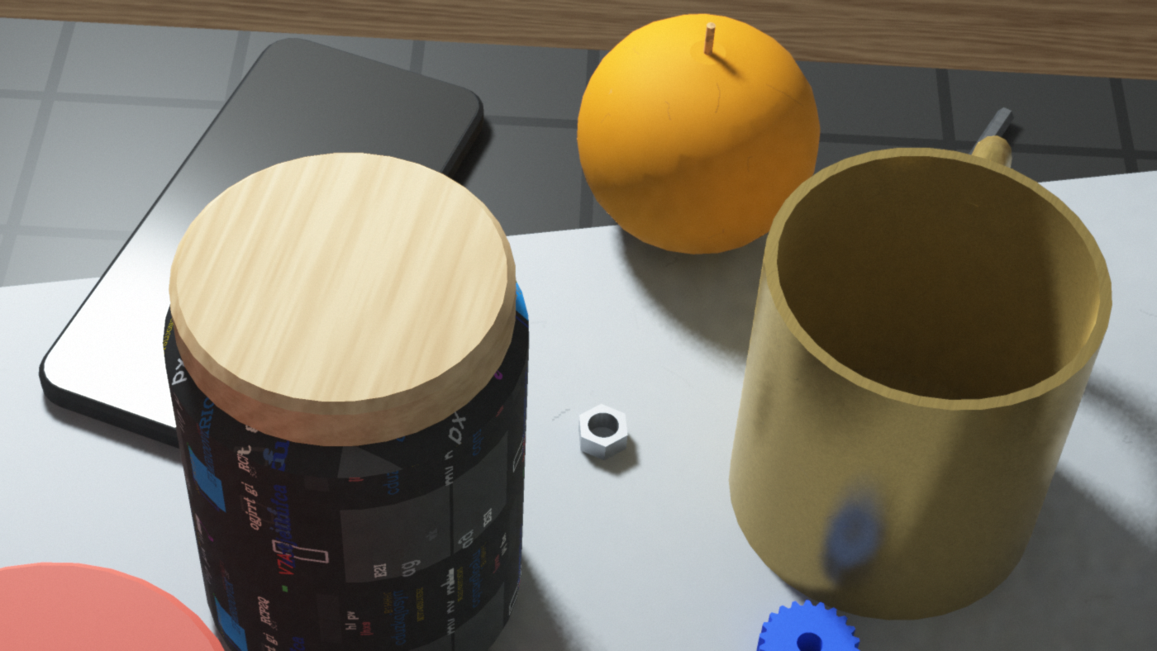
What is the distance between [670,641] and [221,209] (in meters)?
0.169

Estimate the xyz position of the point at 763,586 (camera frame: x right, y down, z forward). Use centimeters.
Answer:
(4.9, 6.9, 56.0)

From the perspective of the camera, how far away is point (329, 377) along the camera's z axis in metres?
0.442

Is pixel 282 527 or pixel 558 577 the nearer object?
pixel 282 527

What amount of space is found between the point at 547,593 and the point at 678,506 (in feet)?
0.151

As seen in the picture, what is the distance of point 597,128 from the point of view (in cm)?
60.1

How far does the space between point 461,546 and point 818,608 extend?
0.107 meters

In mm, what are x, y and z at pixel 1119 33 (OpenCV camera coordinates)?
(509, -275, 1978)

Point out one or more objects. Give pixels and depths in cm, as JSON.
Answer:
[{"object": "nut", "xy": [606, 420], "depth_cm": 58.9}, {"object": "mug", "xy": [921, 320], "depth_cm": 58.5}]

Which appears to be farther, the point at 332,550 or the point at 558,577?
the point at 558,577

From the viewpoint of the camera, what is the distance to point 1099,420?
0.600 m

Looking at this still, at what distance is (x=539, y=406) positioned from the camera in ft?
1.953

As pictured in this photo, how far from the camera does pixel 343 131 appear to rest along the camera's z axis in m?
0.650

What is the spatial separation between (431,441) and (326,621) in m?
0.067

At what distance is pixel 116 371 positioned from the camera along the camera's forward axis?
587 millimetres

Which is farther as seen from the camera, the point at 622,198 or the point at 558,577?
the point at 622,198

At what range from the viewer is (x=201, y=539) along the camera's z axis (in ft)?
1.663

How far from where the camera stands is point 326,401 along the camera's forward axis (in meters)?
0.438
